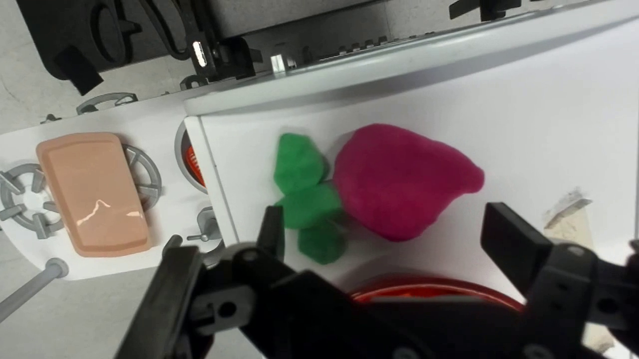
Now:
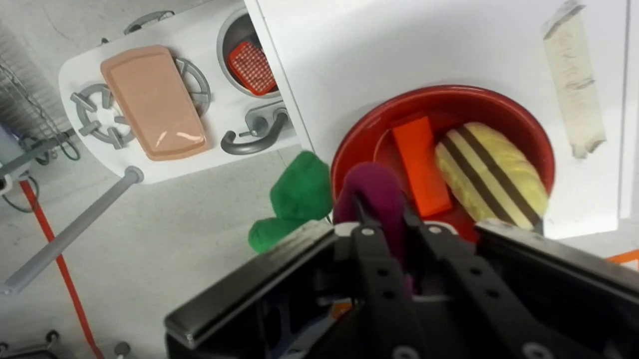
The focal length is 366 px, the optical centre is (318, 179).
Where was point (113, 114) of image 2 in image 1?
[42, 199]
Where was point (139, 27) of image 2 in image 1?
[92, 107]
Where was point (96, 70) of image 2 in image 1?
[31, 150]
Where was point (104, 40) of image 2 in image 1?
[50, 116]
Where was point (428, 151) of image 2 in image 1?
hidden
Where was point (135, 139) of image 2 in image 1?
[63, 229]
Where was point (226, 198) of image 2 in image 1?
hidden
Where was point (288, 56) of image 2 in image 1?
[240, 212]
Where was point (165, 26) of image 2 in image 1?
[121, 113]
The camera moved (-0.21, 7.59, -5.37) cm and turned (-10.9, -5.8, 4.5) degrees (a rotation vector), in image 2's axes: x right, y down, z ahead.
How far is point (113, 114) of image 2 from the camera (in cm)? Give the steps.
Same point in image 1: (42, 199)
Lens distortion: small
Corrected for the turn = (42, 199) rotated by (10.9, 5.8, -4.5) degrees = (95, 149)
Disparity in y = 149 - 114 = 35 px
Pixels from centre = 149 - 179 = -30 px
Depth = (focal length * move down - pixels from centre * move ahead) / disparity = (366 * 7.59 - (-30) * (-5.37)) / 35 = (2777.94 - 161.1) / 35 = 2616.84 / 35 = 74.8 cm
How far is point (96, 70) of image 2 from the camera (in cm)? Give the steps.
Same point in image 1: (31, 150)
Lens distortion: small
Corrected for the turn = (31, 150) rotated by (10.9, 5.8, -4.5) degrees = (76, 103)
Disparity in y = 103 - 70 = 33 px
Pixels from centre = 103 - 179 = -76 px
Depth = (focal length * move down - pixels from centre * move ahead) / disparity = (366 * 7.59 - (-76) * (-5.37)) / 33 = (2777.94 - 408.12) / 33 = 2369.82 / 33 = 71.8 cm
